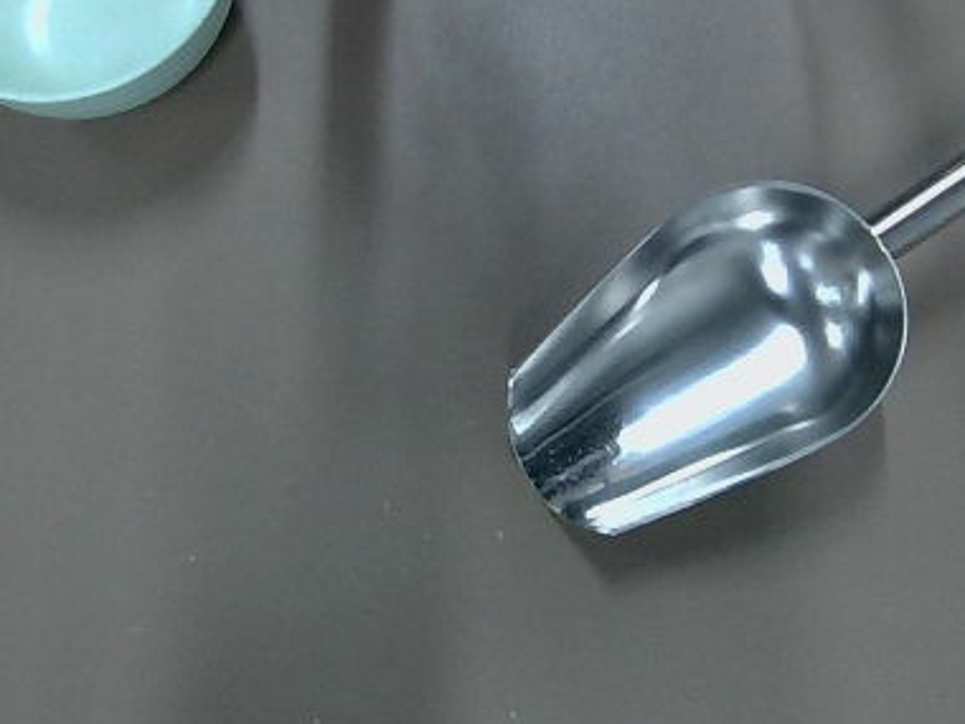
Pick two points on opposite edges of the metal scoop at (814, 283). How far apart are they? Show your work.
True span ≈ 8.5 cm
Endpoints: (765, 184), (875, 404)
Span in pixels = √((875 - 765)² + (404 - 184)²) = 246 px
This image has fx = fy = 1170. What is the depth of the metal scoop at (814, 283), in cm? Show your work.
Depth = focal length × true span / span in pixels = 1170 × 8.5 / 246 = 40.4 cm
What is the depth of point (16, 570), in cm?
43.8
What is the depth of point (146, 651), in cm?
42.7
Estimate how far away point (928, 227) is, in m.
0.407
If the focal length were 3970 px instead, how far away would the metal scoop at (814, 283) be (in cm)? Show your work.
Depth = focal length × true span / span in pixels = 3970 × 8.5 / 246 = 137.2 cm
